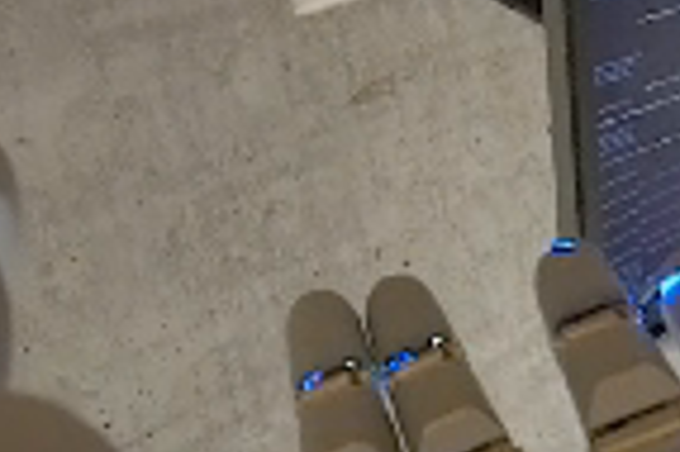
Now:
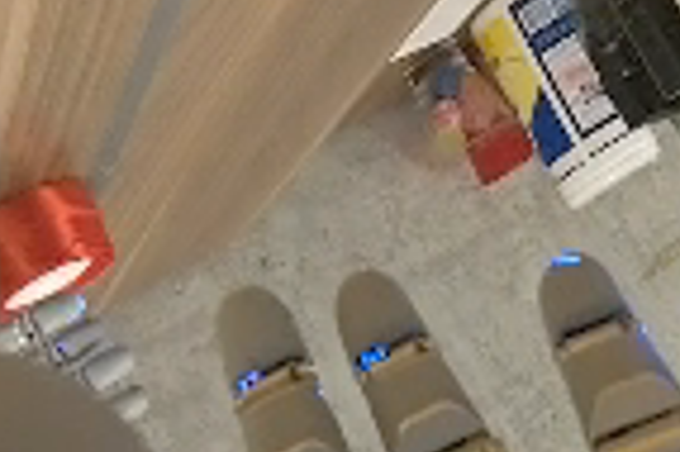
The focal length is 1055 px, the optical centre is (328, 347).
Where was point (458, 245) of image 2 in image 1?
[181, 14]
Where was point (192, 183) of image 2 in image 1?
out of view
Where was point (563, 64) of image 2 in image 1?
out of view
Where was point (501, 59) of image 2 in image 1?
out of view
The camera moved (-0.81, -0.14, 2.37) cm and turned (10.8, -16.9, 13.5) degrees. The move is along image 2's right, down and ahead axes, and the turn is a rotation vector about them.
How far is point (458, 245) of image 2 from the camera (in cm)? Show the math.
In image 1: (181, 14)
Lens distortion: small, but non-square pixels can throw off triangulation
Depth by eye ≈ 124.4 cm
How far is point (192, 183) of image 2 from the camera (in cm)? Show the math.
In image 1: out of view, so can't triangulate
Depth by eye ≈ 79.8 cm
